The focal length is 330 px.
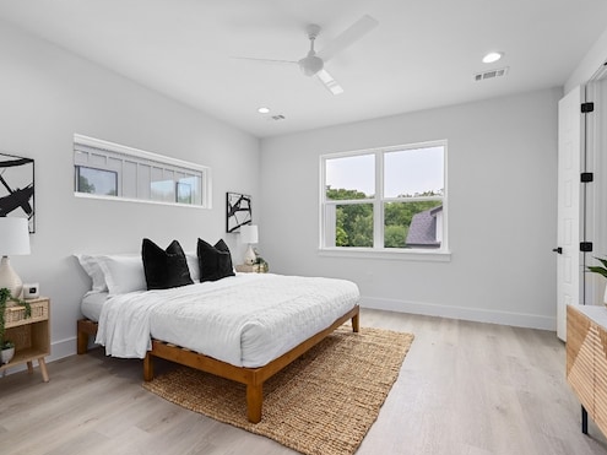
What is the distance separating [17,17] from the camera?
240cm

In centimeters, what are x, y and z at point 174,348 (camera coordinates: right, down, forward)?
(-92, 86, 223)

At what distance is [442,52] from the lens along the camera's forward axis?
305 cm

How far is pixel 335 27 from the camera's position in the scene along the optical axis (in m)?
2.61

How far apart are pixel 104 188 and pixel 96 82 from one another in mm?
1029

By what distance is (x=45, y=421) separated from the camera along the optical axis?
1832 millimetres

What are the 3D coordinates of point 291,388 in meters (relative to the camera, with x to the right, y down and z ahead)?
(-0.10, 1.15, 2.30)

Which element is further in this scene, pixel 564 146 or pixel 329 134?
pixel 329 134

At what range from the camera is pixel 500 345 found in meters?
3.31

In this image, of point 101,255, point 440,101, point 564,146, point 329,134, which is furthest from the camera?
point 329,134

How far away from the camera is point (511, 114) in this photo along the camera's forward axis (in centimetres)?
406

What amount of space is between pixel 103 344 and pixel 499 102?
4.97 meters

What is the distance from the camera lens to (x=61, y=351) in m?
2.78

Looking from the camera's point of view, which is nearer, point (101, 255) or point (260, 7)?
point (260, 7)

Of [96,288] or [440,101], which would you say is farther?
[440,101]

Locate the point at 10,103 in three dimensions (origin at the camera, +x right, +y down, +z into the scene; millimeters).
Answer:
(-2351, -989, 2476)

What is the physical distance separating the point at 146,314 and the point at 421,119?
408 centimetres

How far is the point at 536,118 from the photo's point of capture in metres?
3.95

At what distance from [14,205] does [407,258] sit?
4322 mm

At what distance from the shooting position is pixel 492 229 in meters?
4.16

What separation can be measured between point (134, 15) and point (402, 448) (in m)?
3.36

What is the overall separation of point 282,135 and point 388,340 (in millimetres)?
3643

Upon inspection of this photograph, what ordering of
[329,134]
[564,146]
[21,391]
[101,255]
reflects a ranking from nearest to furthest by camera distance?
[21,391], [101,255], [564,146], [329,134]
